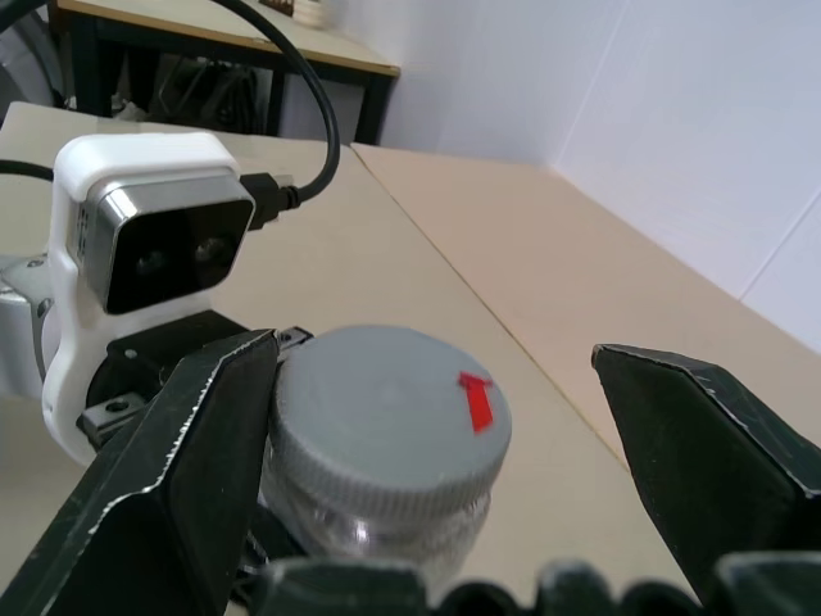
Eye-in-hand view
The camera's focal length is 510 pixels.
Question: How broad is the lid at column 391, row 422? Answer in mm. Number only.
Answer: 42

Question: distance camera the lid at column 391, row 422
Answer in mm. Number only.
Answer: 90

